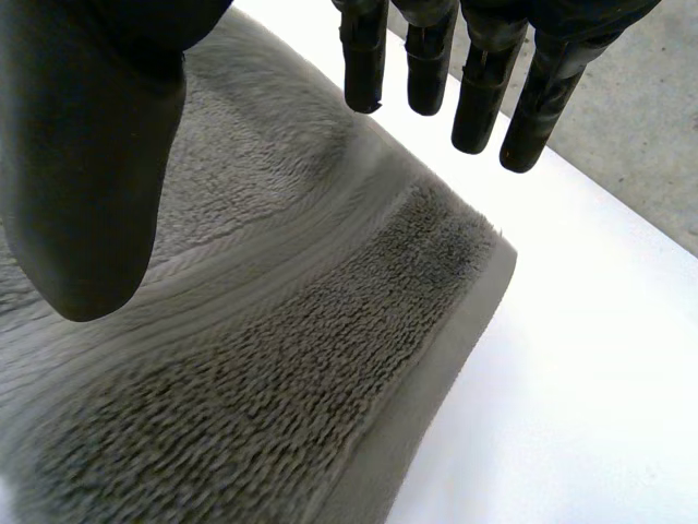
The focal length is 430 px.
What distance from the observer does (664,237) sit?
0.469 metres

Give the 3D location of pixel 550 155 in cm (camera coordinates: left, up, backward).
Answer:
(-23.8, 11.9, -49.6)

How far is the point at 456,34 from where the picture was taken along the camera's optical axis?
52.9 cm

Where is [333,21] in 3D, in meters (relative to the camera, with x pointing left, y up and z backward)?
(0.014, 0.274, -0.493)

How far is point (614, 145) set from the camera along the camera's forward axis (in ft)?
1.587

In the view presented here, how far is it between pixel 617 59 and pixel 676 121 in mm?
89

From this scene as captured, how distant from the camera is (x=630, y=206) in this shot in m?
0.496

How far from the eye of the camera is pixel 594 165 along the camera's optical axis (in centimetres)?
50.1

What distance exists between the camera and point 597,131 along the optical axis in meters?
0.488

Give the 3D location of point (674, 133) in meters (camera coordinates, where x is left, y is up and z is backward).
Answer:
(-0.349, 0.132, -0.450)

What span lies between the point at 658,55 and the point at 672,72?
0.075ft

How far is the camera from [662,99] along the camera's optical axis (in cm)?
44.5

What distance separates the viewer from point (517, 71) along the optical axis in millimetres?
507

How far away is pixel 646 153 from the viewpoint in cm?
47.0
